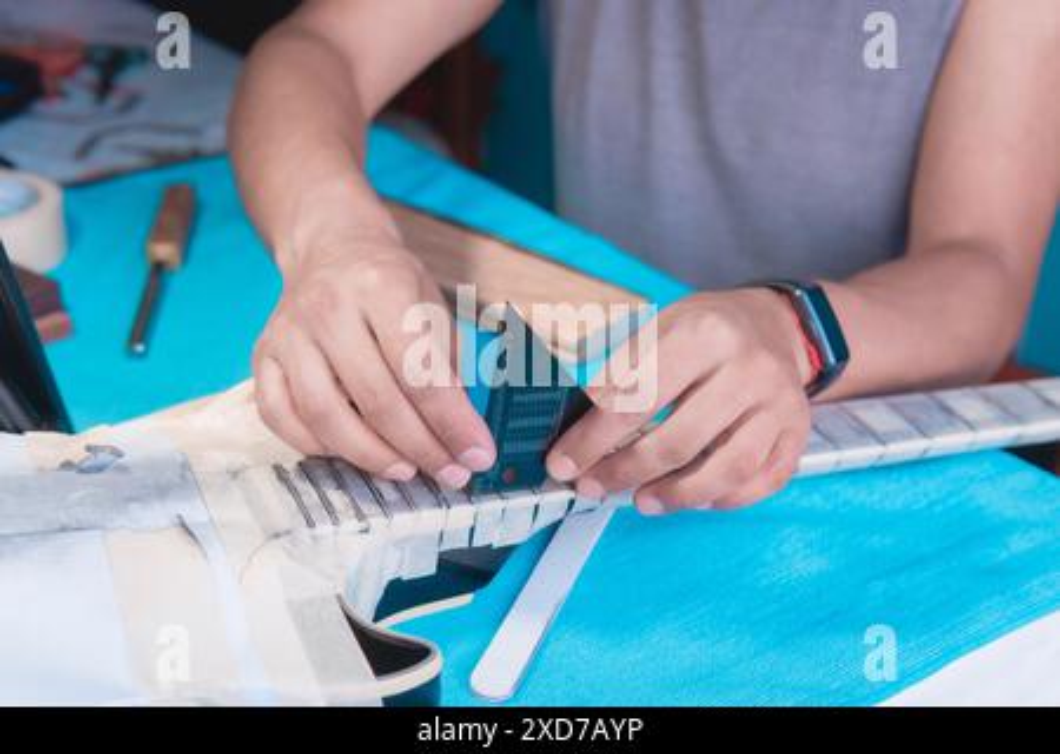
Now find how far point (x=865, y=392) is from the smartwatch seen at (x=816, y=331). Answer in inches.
2.9 inches
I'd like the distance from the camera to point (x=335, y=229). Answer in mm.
883 millimeters
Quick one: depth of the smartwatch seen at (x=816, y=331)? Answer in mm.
844 millimeters
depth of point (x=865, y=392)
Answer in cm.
90.0 centimeters
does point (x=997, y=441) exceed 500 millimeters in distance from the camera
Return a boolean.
true
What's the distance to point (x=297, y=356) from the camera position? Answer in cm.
78.3 centimeters
